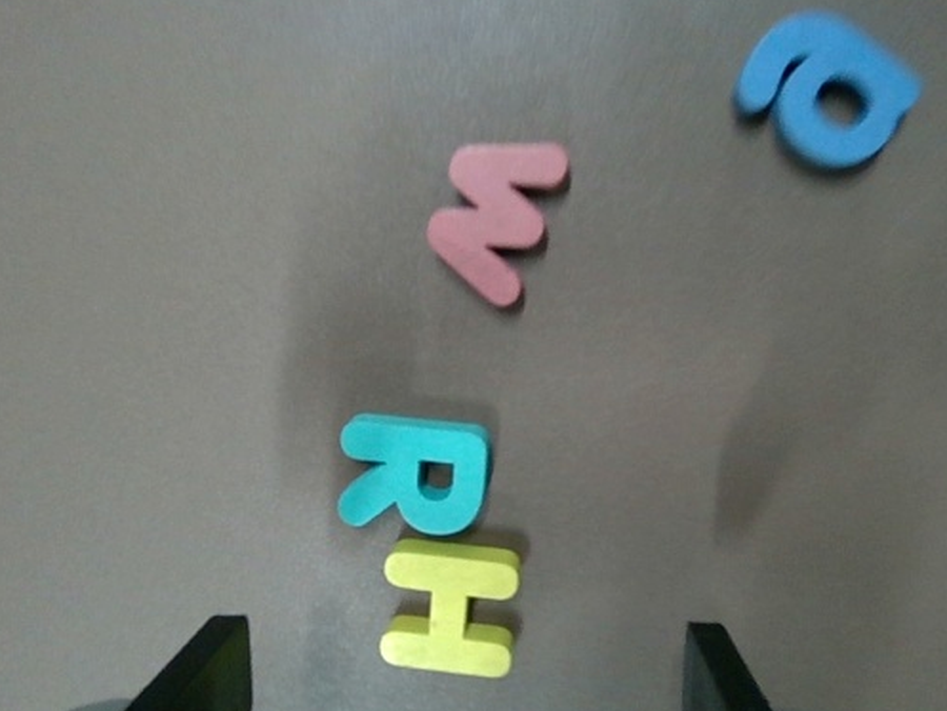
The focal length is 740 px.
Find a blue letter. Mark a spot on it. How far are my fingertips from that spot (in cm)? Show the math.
Where the fingertips would meet: pixel (468, 659), depth ≈ 16.4 cm
Blue letter: pixel (827, 88), depth ≈ 15.3 cm
Ahead = object depth − fingertip depth = 15.3 − 16.4 = -1.1 cm
Right of the fingertips ≈ 7.6 cm
Down from the fingertips ≈ -12.3 cm
Straight-line distance = √(ahead² + right² + down²) = √((-1.1)² + 7.6² + (-12.3)²) = 14.5 cm
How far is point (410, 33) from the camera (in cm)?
16.0
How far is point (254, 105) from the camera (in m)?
0.165
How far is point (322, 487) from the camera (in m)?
0.179
